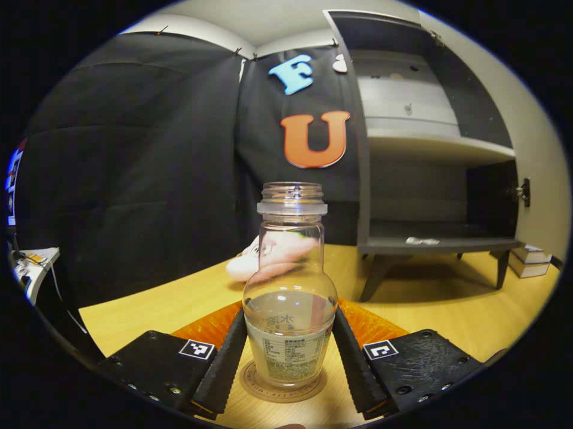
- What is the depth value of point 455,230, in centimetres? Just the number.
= 30.2
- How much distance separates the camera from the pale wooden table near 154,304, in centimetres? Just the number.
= 30.7
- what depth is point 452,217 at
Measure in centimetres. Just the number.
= 40.8
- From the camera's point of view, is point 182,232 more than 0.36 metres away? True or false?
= true
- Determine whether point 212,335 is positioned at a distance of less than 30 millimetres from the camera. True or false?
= false
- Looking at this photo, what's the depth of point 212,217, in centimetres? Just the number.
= 80.6
